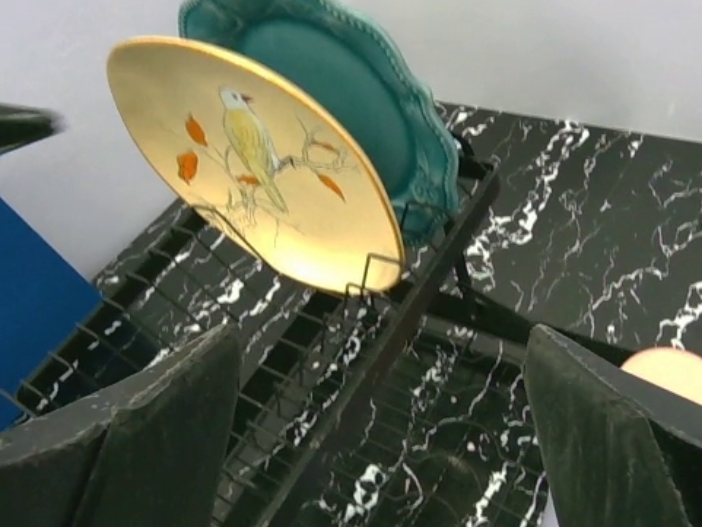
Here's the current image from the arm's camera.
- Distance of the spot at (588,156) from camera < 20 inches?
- no
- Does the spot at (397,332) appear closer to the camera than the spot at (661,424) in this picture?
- no
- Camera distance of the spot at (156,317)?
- 29.1 inches
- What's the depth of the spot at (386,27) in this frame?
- 31.6 inches
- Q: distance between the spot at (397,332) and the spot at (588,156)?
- 19.4 inches
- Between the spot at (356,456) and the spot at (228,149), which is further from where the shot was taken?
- the spot at (356,456)
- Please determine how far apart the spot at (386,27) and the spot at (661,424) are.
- 31.8 inches
